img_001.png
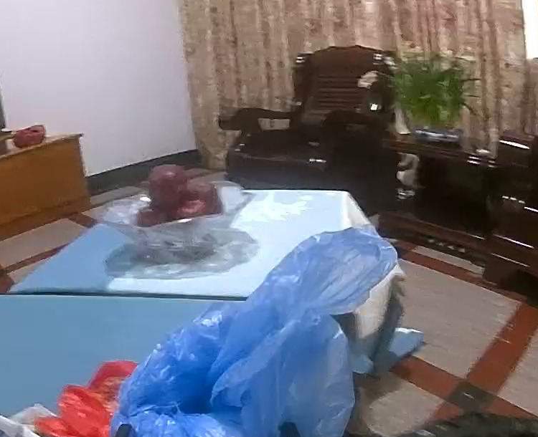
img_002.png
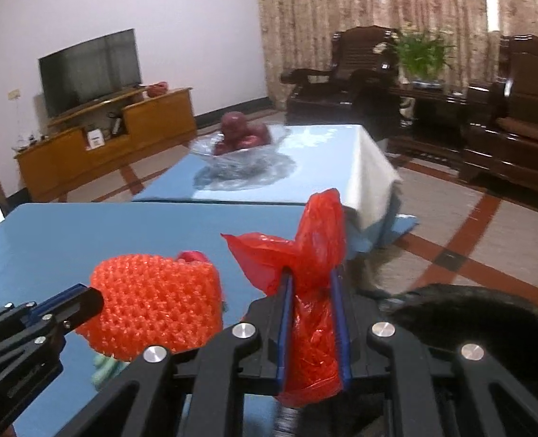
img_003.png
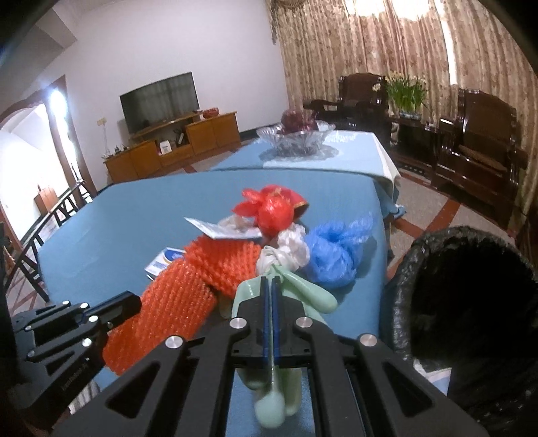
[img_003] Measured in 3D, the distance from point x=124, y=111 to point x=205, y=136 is 1340 millimeters.
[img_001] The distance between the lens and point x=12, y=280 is 1968 millimeters.
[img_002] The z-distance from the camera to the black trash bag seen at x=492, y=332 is 250 millimeters.
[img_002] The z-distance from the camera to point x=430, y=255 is 1051 millimeters.
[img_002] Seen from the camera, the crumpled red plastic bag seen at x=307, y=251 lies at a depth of 114 millimeters.
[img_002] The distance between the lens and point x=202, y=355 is 72 millimeters.
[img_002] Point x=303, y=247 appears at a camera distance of 115 millimeters.
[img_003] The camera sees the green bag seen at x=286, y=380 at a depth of 87 millimeters.
